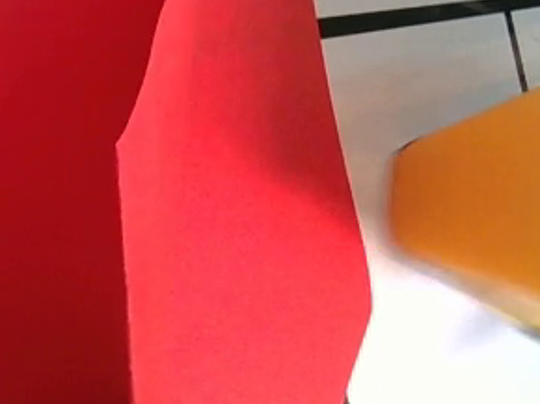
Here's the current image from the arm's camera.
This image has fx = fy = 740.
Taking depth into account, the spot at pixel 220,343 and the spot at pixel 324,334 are 2.5 cm apart.
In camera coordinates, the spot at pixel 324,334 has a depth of 12.8 cm.
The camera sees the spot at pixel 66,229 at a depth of 9.2 cm.
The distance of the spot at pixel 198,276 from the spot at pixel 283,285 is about 1.9 cm.
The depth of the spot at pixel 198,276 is 10.8 cm.
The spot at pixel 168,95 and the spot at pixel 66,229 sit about 2.7 cm from each other.
